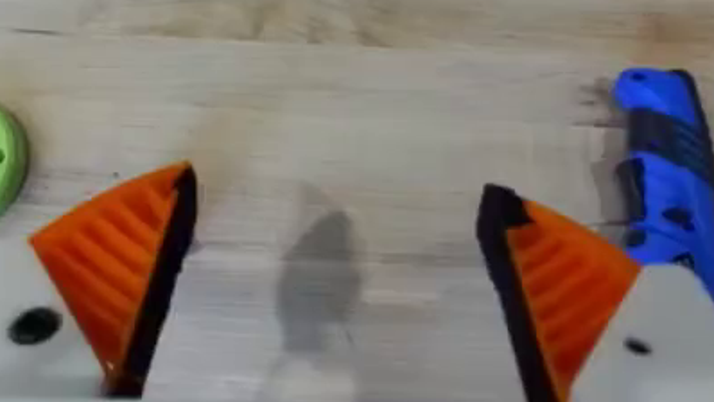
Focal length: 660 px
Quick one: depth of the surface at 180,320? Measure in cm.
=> Depth: 39.9 centimetres.
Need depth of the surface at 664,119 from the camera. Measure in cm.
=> 37.6 centimetres, roughly.
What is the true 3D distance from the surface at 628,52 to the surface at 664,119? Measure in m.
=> Looks like 0.064 metres.
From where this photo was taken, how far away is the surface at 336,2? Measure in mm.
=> Around 425 millimetres.
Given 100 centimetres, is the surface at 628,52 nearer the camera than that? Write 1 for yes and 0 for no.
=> 1
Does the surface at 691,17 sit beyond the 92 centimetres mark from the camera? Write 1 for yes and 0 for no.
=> 0
